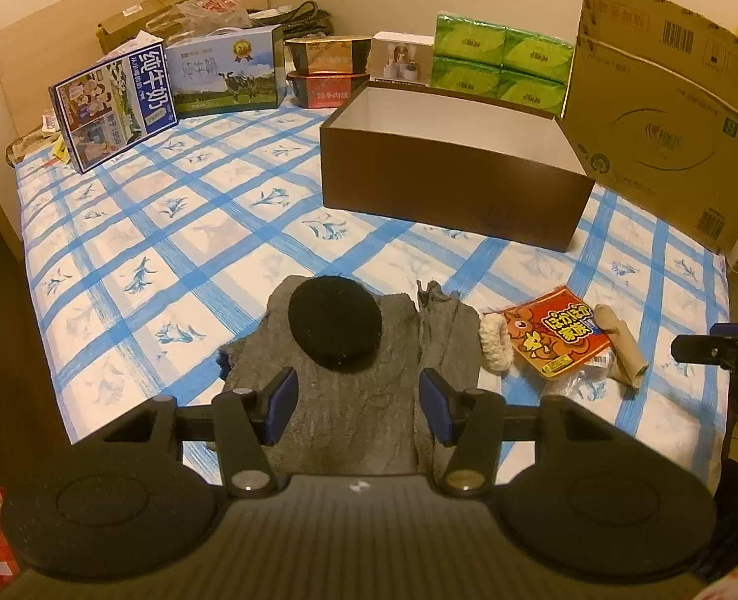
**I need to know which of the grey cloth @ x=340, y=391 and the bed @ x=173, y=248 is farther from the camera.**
bed

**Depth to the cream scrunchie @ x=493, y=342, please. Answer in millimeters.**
289

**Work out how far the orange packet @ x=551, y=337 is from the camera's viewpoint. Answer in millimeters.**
327

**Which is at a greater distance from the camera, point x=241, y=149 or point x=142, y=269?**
point x=241, y=149

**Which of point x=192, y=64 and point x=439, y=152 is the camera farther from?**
point x=192, y=64

